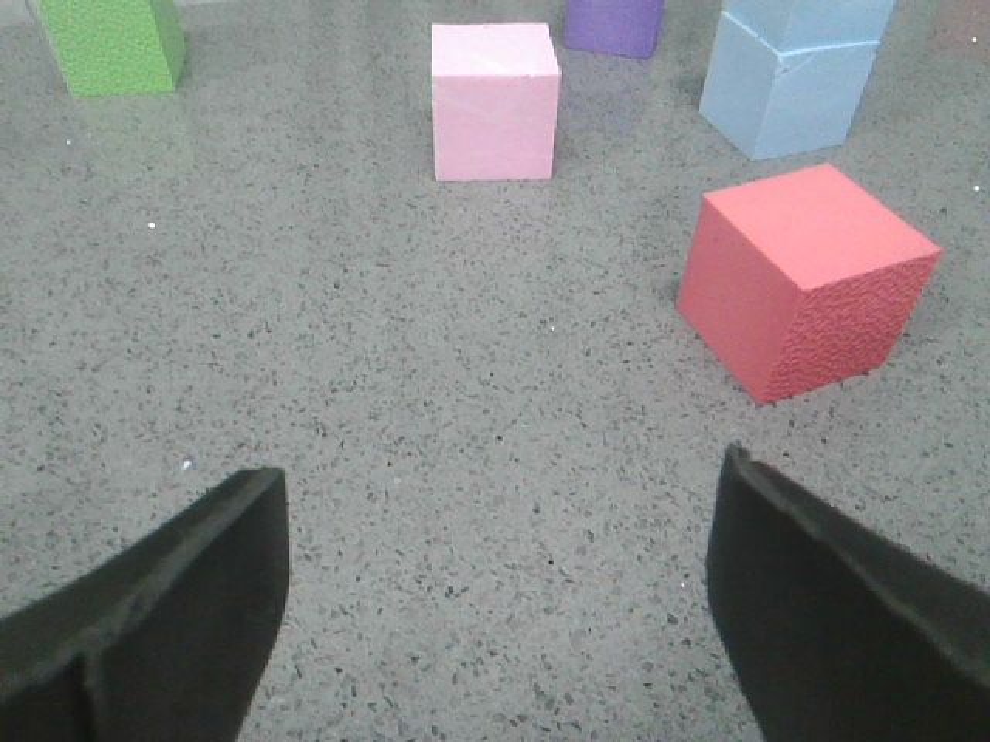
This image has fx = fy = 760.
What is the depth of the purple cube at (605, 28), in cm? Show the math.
Actual span ≈ 6.2 cm
Opposite edges: (565, 28), (659, 28)
Span in pixels = 659 - 565 = 94 px
Distance = focal length · actual span / span in pixels = 760 · 6.2 / 94 = 50.1 cm
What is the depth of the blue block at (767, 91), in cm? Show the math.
Actual span ≈ 8.0 cm
Opposite edges: (708, 80), (855, 108)
Span in pixels = √((855 - 708)² + (108 - 80)²) = 150 px
Distance = focal length · actual span / span in pixels = 760 · 8.0 / 150 = 40.5 cm
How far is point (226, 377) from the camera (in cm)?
30.0
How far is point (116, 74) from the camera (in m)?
0.45
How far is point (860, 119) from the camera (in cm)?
45.5
